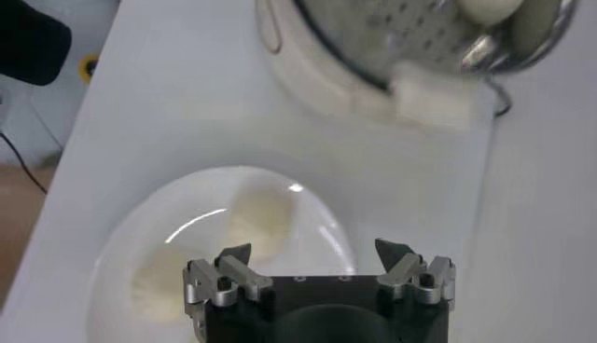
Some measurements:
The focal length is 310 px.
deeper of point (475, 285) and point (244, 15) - Point (475, 285).
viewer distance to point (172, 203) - 35 centimetres.
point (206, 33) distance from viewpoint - 39 centimetres.
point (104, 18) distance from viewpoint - 79 centimetres.
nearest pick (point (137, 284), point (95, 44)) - Point (137, 284).
